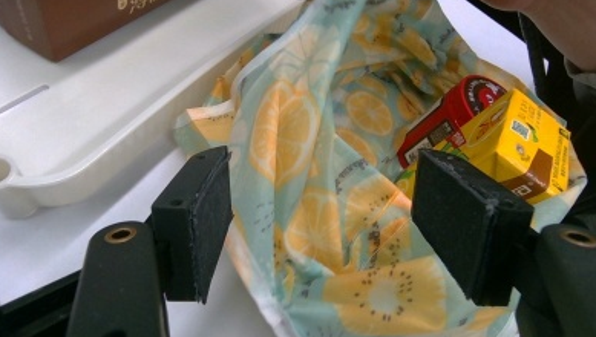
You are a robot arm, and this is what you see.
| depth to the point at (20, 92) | 18.7cm |
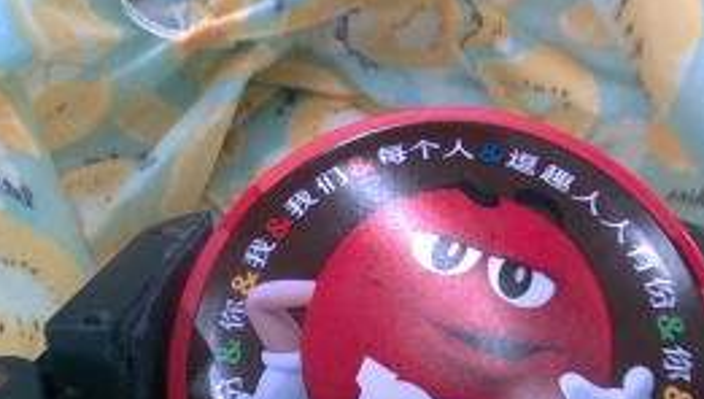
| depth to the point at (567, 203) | 6.7cm |
